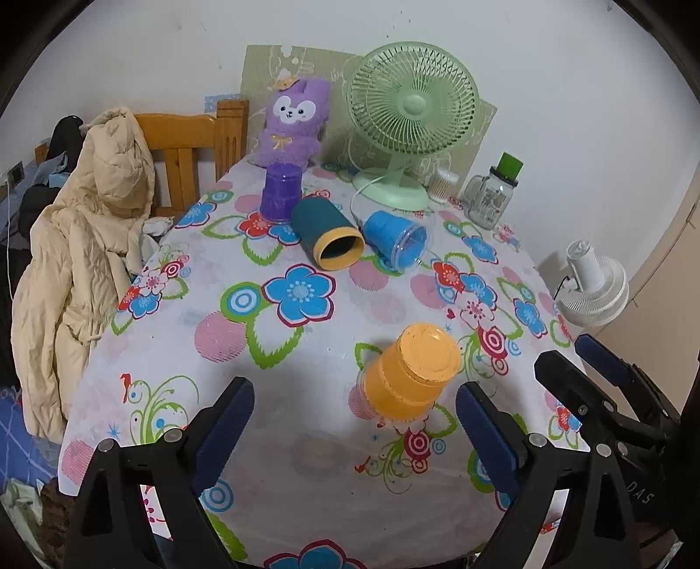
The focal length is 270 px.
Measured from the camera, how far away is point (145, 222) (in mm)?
523

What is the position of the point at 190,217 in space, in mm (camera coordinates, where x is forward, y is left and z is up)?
(354, 256, 139)

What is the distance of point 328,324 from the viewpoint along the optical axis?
28.9 centimetres

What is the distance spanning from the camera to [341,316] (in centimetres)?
30.0

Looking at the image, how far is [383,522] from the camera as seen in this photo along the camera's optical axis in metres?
0.168

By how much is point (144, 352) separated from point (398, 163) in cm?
53.8

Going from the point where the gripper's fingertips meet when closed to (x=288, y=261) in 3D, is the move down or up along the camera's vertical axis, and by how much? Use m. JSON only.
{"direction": "up", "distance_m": 0.092}

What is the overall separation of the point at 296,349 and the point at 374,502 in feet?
0.531

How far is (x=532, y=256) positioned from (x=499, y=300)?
58.0cm

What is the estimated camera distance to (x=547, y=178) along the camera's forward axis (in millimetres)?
567

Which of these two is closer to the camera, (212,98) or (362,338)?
(362,338)

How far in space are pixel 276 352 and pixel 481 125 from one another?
2.182 ft

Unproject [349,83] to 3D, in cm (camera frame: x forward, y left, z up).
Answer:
(32.4, 0.6, 35.6)

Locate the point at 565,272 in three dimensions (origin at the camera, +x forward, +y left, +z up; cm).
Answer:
(81.7, -84.6, 13.1)

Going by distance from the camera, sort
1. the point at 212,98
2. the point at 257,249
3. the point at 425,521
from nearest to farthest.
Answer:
the point at 425,521 → the point at 257,249 → the point at 212,98

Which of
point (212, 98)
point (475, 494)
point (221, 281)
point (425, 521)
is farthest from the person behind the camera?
point (212, 98)

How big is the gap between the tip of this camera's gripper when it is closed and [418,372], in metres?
0.069

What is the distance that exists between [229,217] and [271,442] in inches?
13.01

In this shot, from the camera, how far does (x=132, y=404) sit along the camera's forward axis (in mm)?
173

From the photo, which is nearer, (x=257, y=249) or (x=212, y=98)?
(x=257, y=249)

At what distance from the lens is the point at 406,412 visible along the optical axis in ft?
0.690

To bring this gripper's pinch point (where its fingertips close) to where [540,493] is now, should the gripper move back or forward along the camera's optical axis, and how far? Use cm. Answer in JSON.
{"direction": "back", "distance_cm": 8.6}

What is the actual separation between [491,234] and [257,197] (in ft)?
1.665

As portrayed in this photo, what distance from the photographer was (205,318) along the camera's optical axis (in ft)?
0.836

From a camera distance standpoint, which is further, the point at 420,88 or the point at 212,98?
the point at 212,98

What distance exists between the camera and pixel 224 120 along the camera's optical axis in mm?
449

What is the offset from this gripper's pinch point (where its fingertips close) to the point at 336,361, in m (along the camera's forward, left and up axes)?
(0.132, 0.016, -0.020)
